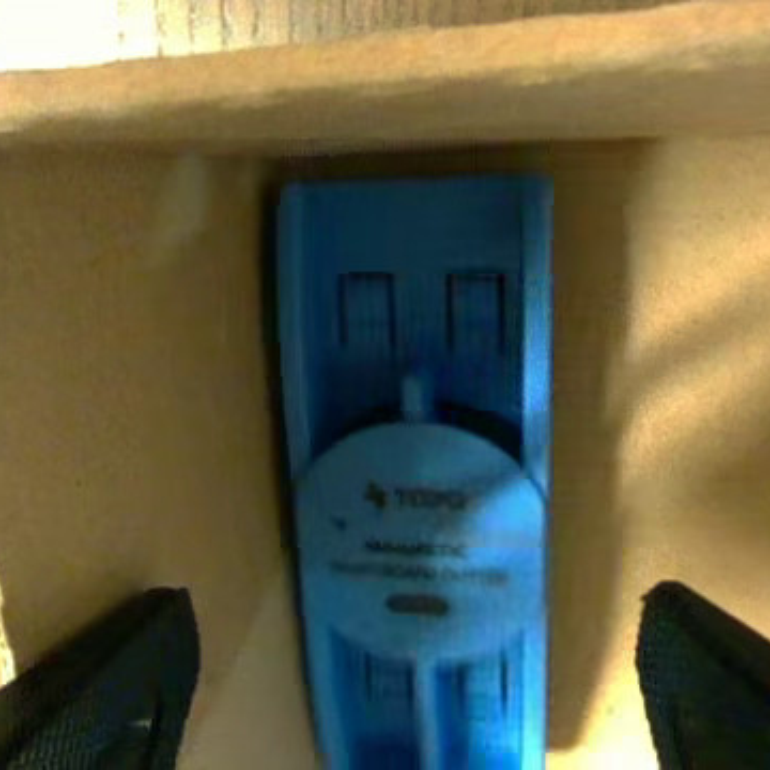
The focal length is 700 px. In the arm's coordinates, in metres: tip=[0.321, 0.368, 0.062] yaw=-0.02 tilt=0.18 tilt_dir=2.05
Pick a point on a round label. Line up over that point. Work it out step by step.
Round label: pixel (413, 493)
Spot straight below the gripper: (431, 496)
Gap right in the picture ≈ -0.004 m
Gap up in the picture ≈ 0.000 m
Picture right, in the arm's axes = (cos(yaw), sin(yaw)) = (cos(-0.02), sin(-0.02)) = (1.000, -0.020)
Picture up, in the arm's axes = (-sin(yaw), cos(yaw)) = (0.020, 1.000)
Move = gap right * picture right + gap up * picture up = -0.004 * (1.000, -0.020) + 0.000 * (0.020, 1.000) = (-0.004, 0.000) m
New position = tip + move = (0.321, 0.368) + (-0.004, 0.000) = (0.317, 0.368) m
Distance to move = sqrt((-0.004)^2 + 0.000^2) = 0.004 m
Lined up already (within 0.02 m)? 0.004 < 0.02, so yes
